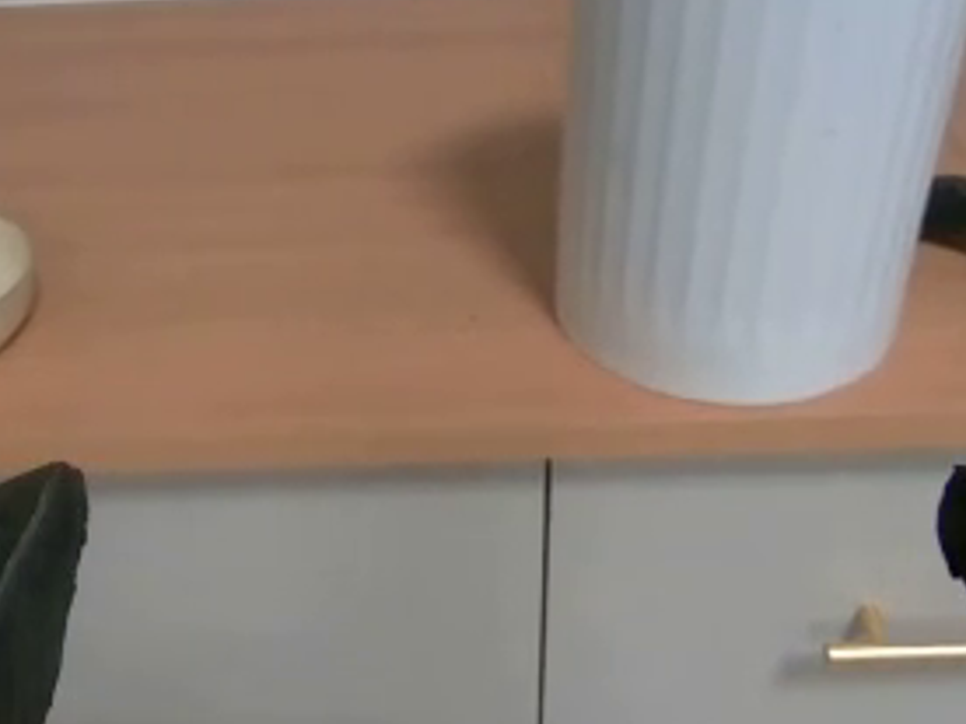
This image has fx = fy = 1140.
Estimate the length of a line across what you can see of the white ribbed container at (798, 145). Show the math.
True span ≈ 12.8 cm
Edges: (568, 134), (935, 153)
Span in the image = √((935 - 568)² + (153 - 134)²) = 367 px
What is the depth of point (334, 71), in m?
0.734
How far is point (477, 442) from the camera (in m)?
0.431
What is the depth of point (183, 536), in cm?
48.4
